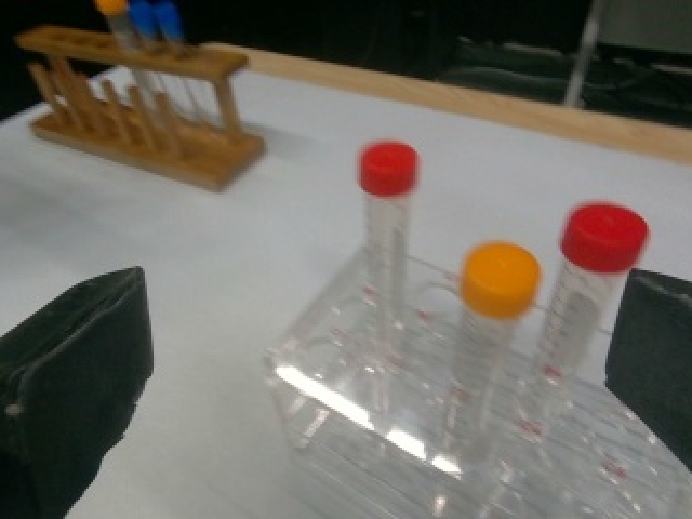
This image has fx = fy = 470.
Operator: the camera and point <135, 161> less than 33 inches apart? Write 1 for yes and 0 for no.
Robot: 1
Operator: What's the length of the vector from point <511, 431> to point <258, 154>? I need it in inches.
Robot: 12.4 inches
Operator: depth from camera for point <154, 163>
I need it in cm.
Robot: 38.2 centimetres
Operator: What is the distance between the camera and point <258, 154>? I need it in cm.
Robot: 39.8 centimetres
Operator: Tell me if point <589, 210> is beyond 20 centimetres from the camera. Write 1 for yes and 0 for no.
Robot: 0
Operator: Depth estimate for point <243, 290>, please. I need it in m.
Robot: 0.293 metres
